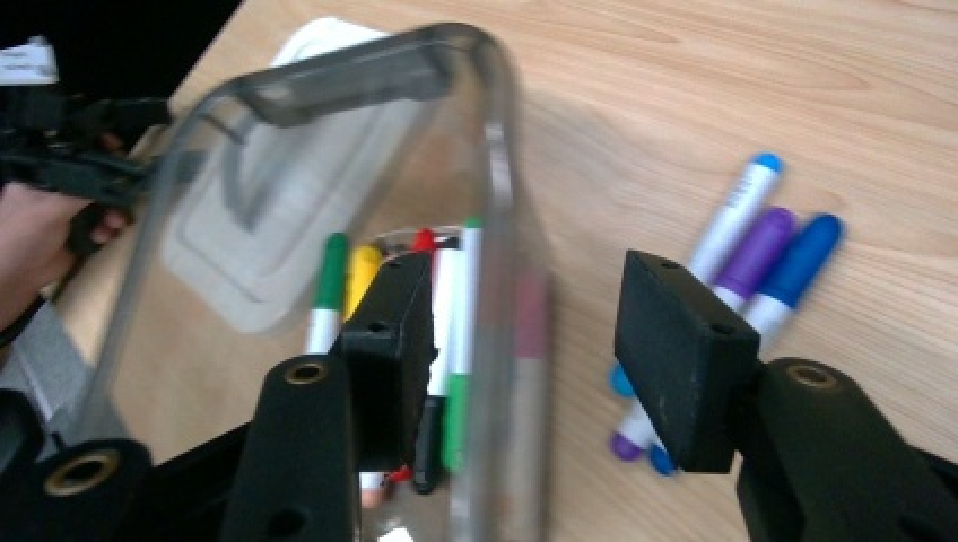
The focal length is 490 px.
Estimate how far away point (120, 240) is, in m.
0.431
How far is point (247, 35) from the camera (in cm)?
46.0
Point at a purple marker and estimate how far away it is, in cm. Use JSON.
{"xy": [760, 249], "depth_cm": 21.9}
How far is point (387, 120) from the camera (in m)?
0.347
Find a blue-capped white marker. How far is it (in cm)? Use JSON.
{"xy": [782, 287], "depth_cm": 21.1}
